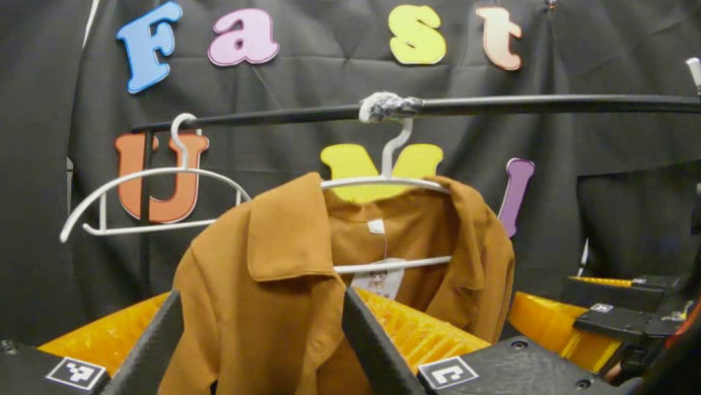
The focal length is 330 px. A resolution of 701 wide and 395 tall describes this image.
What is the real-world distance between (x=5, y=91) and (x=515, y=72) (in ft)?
4.80

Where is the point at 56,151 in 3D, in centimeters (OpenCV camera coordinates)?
(-83.1, -12.0, 63.9)

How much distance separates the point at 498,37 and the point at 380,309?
3.255 feet

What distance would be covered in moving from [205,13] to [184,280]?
0.99 metres

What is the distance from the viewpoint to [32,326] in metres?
0.52

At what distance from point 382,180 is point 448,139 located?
1.951ft

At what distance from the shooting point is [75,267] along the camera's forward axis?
70.7 centimetres

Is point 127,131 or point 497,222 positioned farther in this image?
point 127,131

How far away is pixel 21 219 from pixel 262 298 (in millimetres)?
828

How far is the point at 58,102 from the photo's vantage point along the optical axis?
62.6 cm

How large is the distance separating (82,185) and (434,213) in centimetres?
98.3

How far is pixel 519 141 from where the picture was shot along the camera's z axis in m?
0.85

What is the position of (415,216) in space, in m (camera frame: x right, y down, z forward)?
(0.065, 0.023, 0.319)

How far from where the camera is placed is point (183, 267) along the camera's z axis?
23.4 centimetres

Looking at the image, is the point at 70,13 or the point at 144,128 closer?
the point at 144,128

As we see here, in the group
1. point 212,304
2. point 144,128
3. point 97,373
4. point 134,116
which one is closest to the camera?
point 97,373

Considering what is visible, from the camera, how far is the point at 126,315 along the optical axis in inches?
3.98

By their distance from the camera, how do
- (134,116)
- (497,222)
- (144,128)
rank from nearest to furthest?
(497,222), (144,128), (134,116)

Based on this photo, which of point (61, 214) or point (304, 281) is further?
point (61, 214)

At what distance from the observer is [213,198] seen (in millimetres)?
785

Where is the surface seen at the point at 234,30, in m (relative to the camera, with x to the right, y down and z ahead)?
(-0.324, -0.564, 0.805)

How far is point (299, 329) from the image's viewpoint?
24.5 centimetres

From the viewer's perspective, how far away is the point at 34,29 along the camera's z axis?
48.1 cm
